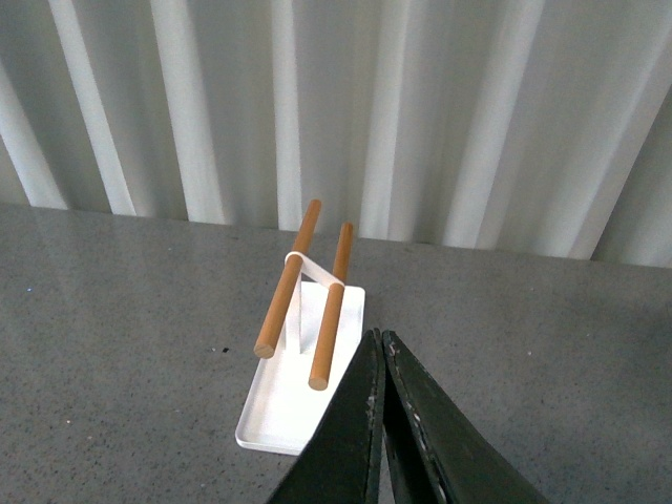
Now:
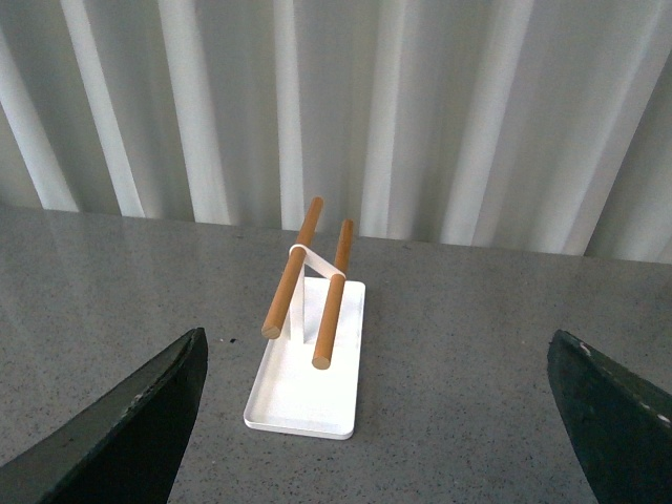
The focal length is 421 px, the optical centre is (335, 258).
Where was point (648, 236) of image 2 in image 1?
[658, 241]
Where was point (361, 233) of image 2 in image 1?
[361, 234]
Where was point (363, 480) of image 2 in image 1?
out of view
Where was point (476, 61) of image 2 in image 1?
[483, 56]
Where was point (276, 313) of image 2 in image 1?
[270, 331]
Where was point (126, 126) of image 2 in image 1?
[116, 121]
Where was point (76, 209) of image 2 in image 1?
[64, 207]
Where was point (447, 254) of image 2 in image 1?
[450, 257]
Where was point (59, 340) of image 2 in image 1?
[42, 349]
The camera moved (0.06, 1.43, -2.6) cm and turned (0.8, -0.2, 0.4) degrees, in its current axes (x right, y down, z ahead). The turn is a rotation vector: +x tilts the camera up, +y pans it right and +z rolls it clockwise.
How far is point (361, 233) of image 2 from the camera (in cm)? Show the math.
In image 1: (361, 234)
Lens distortion: small
With the camera's turn undone = (361, 234) rotated by (-0.8, 0.2, -0.4) degrees = (362, 240)
Shift in y = 240 - 233 = 7 px, too small to triangulate
Depth by eye ≈ 75.6 cm
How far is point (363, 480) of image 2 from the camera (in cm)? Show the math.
In image 1: out of view, so can't triangulate
Depth by eye ≈ 36.4 cm
